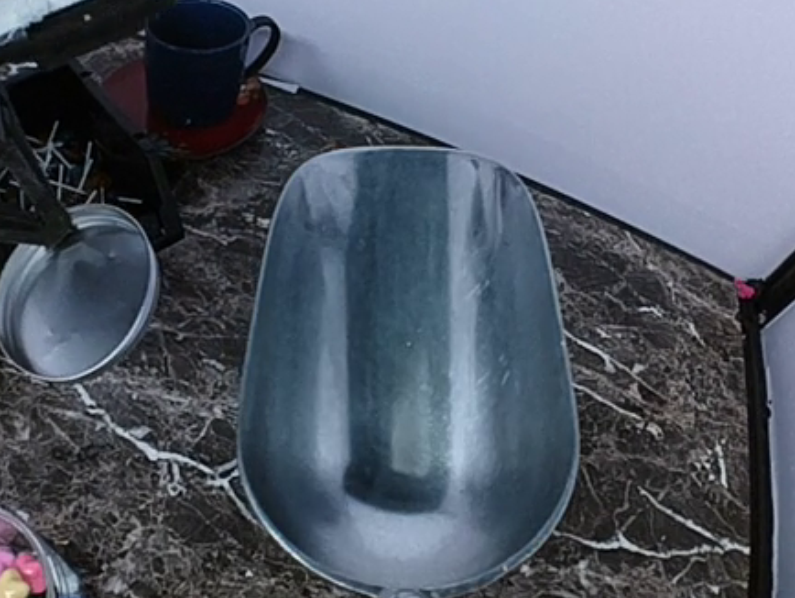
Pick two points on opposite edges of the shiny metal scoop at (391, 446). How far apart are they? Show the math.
Actual size ≈ 5.6 cm
Edges: (239, 446), (577, 446)
Apparent size = 577 − 239 = 338 px
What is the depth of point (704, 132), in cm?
52.3
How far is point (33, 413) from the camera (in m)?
0.342
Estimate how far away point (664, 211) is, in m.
0.600
